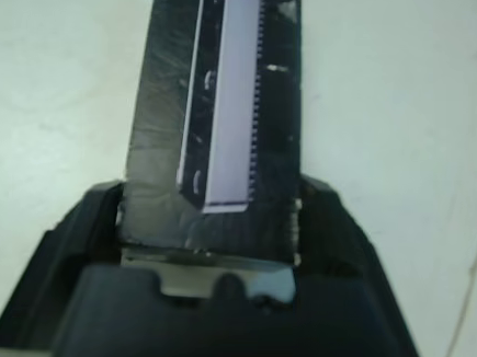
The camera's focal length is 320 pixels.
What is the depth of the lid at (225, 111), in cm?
10.3
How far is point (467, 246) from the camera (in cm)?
14.7
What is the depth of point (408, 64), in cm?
16.9
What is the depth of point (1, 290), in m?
0.109
